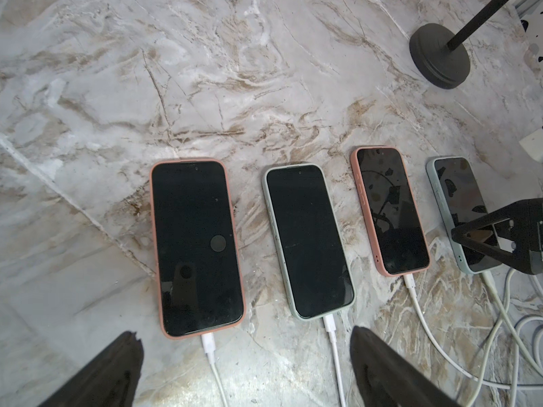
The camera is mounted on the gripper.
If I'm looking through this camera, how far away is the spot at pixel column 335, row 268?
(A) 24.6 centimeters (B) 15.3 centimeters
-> A
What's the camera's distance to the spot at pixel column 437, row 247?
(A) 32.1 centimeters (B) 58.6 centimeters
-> A
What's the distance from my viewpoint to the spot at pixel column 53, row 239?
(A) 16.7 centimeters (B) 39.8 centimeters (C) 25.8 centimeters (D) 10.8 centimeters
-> A
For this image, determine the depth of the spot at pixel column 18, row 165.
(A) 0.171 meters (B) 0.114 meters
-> A
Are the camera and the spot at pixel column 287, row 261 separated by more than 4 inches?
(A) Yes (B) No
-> A
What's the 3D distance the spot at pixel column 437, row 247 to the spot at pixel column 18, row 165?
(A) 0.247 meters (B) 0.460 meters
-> B
